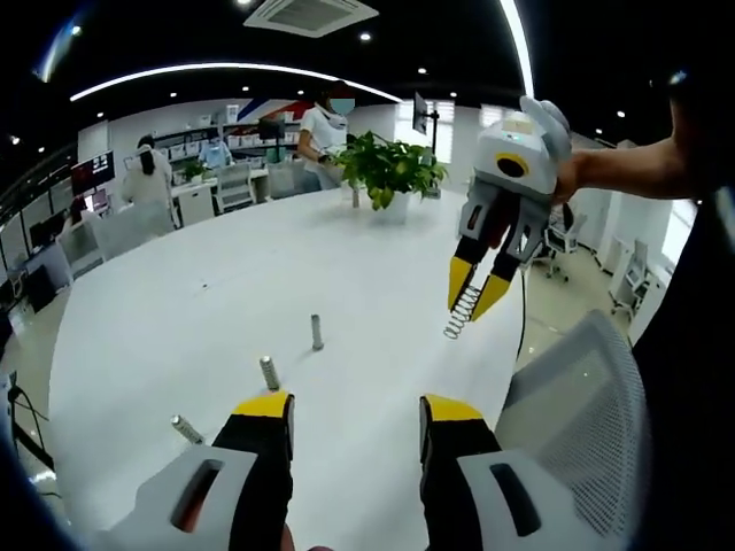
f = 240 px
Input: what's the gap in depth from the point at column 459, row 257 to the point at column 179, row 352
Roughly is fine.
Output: 4 in
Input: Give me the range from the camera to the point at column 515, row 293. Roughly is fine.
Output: 20 in
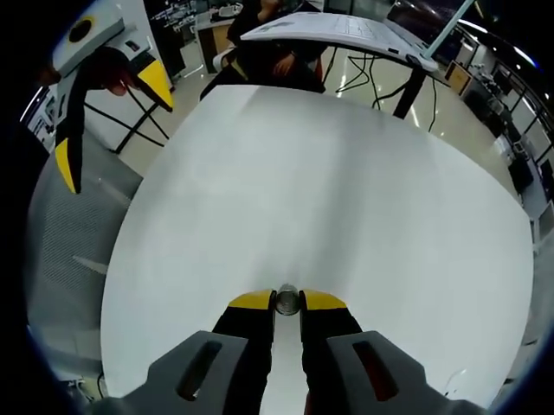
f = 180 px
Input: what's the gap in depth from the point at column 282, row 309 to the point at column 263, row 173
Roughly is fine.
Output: 5 in
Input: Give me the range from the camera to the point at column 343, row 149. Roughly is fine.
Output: 9 in
